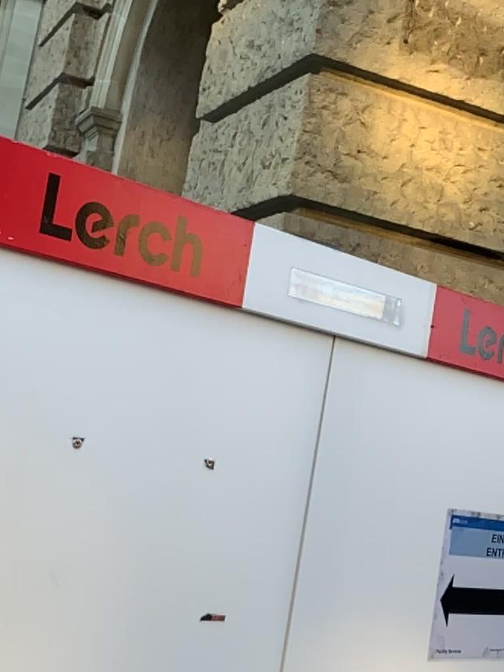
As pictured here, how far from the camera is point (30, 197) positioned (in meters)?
1.82

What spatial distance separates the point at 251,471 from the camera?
2.16 meters

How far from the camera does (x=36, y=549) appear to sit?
187 cm

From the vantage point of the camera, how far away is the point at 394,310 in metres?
2.34

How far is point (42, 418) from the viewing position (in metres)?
1.87

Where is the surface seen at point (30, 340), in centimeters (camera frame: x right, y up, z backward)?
(-31, -1, -185)

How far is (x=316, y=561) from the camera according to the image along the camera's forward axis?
90.1 inches

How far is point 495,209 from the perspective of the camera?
4662mm

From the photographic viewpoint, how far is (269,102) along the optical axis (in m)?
4.50

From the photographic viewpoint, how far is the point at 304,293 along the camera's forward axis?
7.22ft

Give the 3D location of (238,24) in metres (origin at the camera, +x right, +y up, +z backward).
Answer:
(-0.05, 1.17, -4.77)
